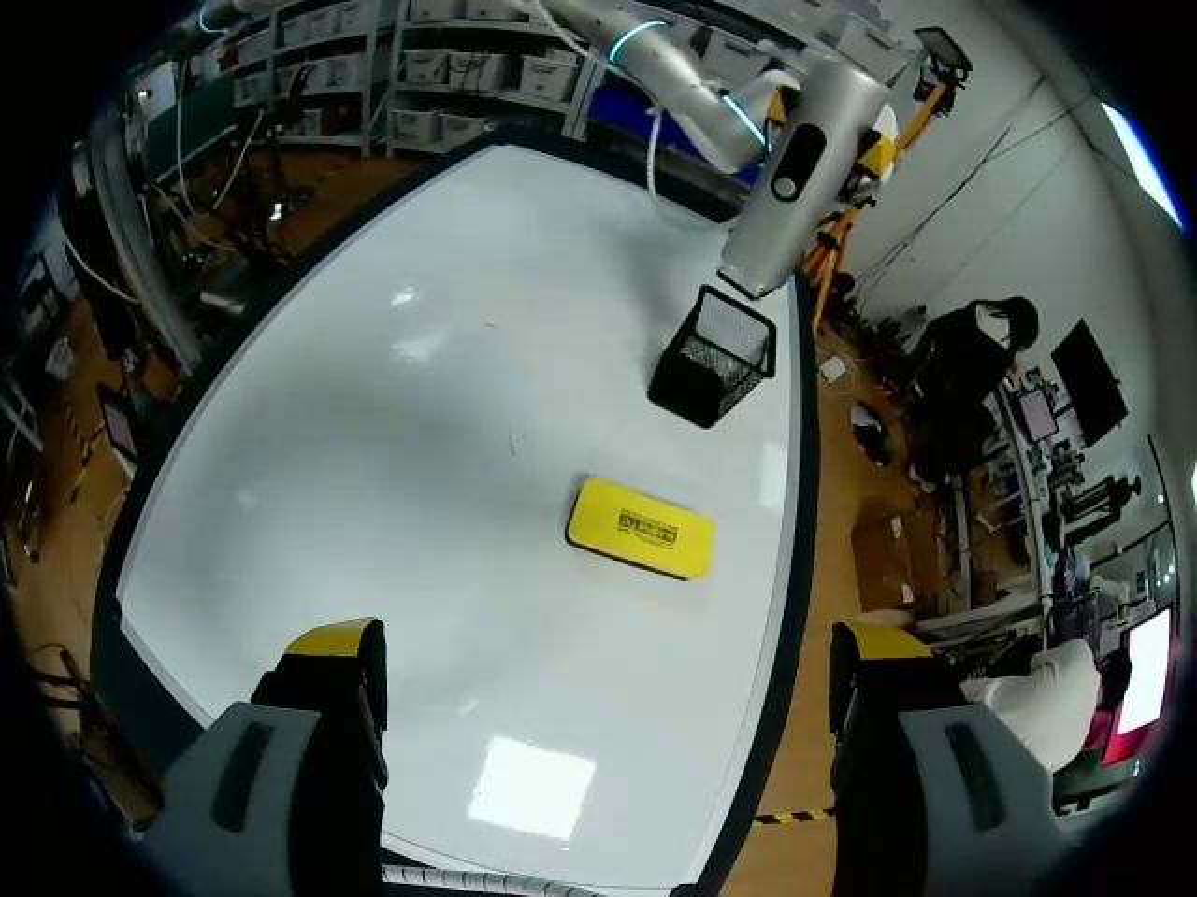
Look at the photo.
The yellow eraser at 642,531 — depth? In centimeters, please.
about 28.3 centimeters
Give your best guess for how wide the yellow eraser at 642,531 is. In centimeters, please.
about 5.0 centimeters
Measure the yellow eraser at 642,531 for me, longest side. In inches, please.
about 4.3 inches
